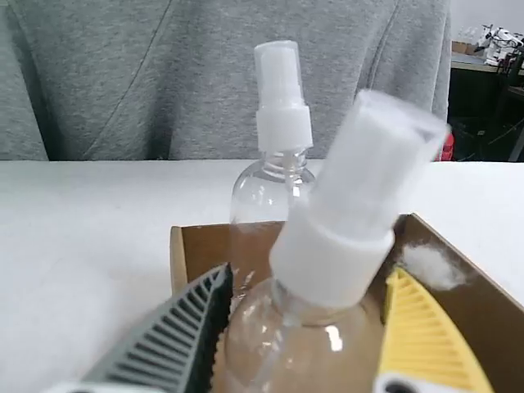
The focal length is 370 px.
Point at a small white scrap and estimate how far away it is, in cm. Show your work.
Location: (428, 264)
Opposite edges: (404, 245), (457, 286)
Size in pixels = sqrt((457 - 404)**2 + (286 - 245)**2) = 67 px
Real size ~ 4.1 cm
Distance from the camera = focal length * real size / size in pixels = 370 * 4.1 / 67 = 22.6 cm
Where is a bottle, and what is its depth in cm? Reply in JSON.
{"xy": [275, 180], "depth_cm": 15.9}
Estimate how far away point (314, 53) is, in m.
0.347
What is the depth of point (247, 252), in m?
0.178
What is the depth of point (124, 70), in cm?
32.3
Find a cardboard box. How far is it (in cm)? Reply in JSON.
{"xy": [486, 315], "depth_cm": 18.0}
